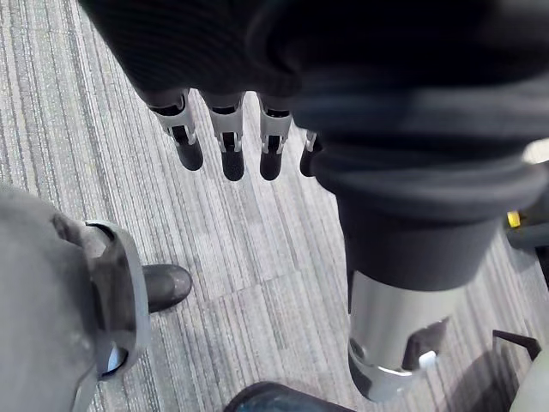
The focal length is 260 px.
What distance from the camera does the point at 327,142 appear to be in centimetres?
6.5

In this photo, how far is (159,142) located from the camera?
421 mm

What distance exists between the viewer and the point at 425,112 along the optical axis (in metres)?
0.048

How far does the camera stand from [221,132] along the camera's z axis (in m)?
0.135

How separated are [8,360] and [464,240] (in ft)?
0.562

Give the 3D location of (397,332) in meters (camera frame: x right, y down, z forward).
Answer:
(0.037, 0.037, 0.081)

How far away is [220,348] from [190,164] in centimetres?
33.3

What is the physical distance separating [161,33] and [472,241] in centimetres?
8.6

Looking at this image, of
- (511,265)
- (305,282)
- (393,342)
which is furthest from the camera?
(511,265)

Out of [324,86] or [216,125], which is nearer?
[324,86]

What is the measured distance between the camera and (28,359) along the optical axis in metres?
0.114

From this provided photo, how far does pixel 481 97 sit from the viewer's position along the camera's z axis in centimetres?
4.3

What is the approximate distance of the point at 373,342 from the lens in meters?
0.088

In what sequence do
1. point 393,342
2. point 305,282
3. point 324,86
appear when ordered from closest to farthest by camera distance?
point 324,86 < point 393,342 < point 305,282

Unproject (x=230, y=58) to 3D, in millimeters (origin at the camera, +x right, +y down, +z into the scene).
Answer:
(-11, -35, 59)

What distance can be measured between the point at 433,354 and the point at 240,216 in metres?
0.394

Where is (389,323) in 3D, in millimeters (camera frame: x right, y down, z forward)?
(34, 34, 81)

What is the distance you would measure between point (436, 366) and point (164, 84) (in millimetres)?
775

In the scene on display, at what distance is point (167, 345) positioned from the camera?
1.189 ft

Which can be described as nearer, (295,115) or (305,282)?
(295,115)

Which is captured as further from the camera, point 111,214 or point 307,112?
point 111,214

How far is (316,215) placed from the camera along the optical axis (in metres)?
0.534

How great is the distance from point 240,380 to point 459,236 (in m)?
0.425
